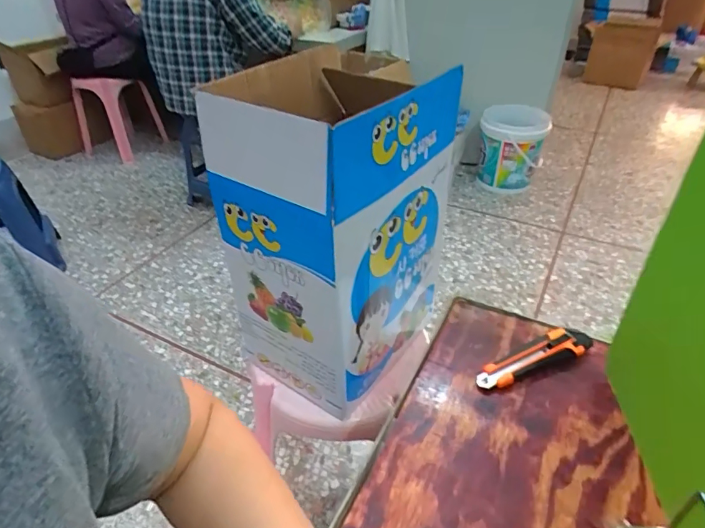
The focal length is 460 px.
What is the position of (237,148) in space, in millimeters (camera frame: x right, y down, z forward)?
(-134, -135, 540)

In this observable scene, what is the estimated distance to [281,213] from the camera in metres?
0.569

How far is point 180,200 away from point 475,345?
2013mm

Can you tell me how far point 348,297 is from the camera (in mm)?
621

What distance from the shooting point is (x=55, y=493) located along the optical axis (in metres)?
0.176

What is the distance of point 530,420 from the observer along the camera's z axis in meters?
0.507

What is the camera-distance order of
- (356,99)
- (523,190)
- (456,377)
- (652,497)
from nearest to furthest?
1. (652,497)
2. (456,377)
3. (356,99)
4. (523,190)

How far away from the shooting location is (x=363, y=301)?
0.644 meters

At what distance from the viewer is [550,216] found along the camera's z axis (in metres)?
1.957

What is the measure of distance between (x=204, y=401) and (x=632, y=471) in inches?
16.47

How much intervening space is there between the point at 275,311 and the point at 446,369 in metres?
0.270

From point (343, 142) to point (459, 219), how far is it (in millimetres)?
1602

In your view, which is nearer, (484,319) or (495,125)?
(484,319)

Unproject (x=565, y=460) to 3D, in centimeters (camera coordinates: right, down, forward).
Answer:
(21.6, 19.9, 47.0)

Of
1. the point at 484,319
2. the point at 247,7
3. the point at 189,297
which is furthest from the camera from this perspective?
the point at 247,7

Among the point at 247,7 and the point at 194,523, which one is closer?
the point at 194,523

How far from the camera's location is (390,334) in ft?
2.504

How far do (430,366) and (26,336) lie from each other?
459mm

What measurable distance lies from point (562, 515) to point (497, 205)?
5.778 feet

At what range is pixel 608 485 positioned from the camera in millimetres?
449

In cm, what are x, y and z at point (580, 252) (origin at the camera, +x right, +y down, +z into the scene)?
(87.9, -4.5, 179.5)

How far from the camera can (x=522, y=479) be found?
0.455 m

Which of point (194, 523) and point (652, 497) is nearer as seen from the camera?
point (194, 523)
